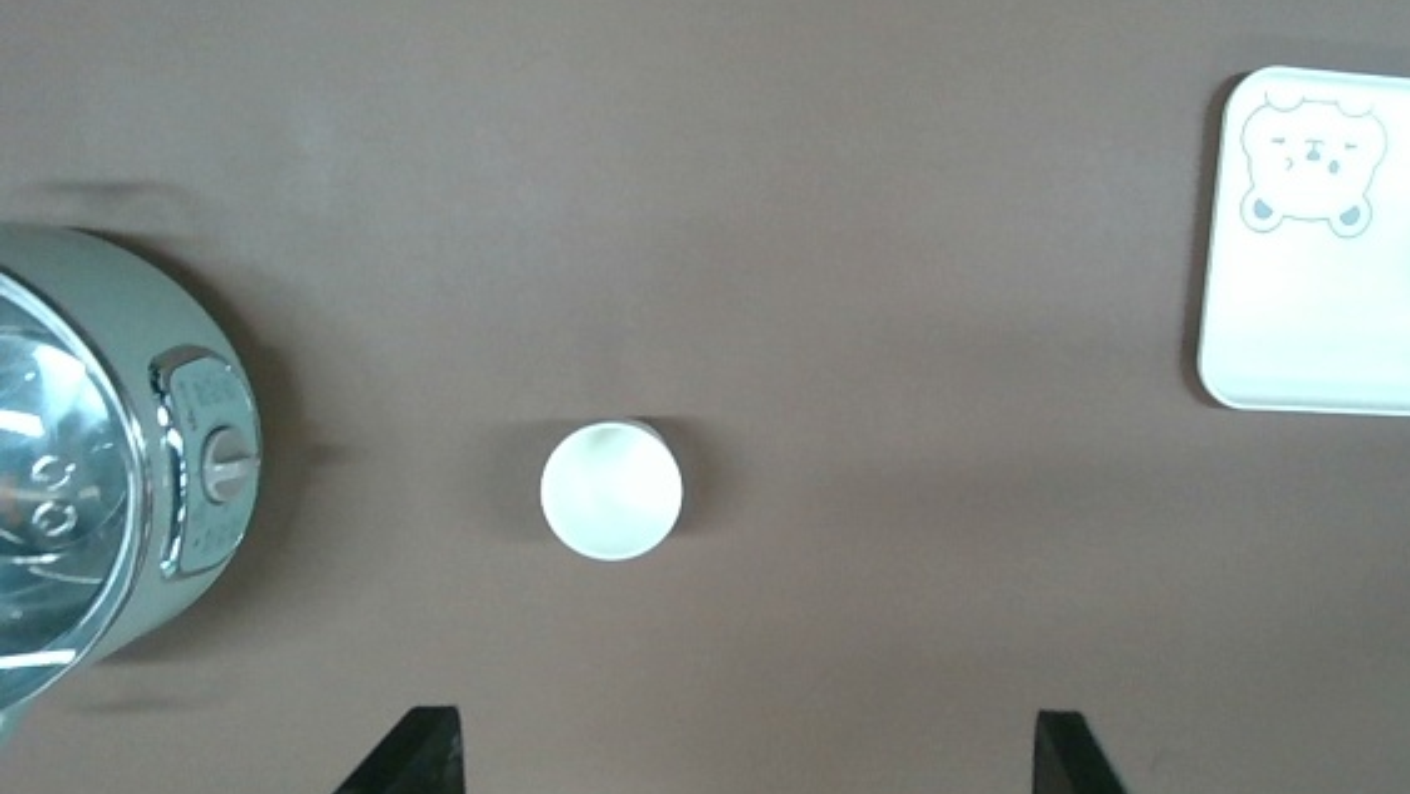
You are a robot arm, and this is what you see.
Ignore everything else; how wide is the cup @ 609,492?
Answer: 8.0 cm.
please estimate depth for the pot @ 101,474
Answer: 51.8 cm.
